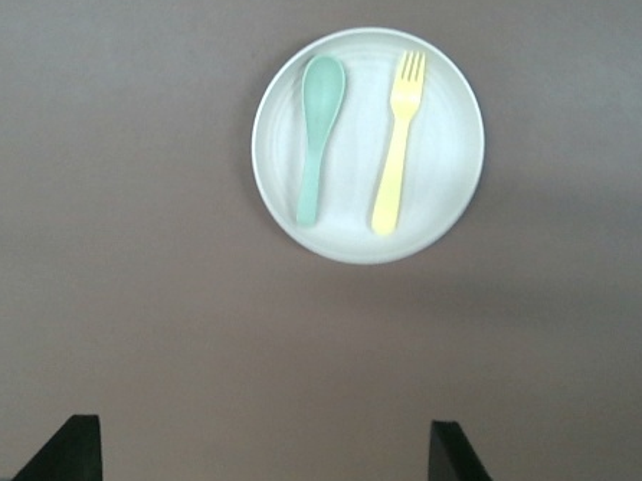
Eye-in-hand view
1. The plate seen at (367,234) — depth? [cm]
about 51.8cm
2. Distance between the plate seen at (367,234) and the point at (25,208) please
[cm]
about 31.8cm
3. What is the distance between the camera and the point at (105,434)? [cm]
about 56.0cm
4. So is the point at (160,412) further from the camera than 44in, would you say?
no
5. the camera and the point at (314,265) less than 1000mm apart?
yes
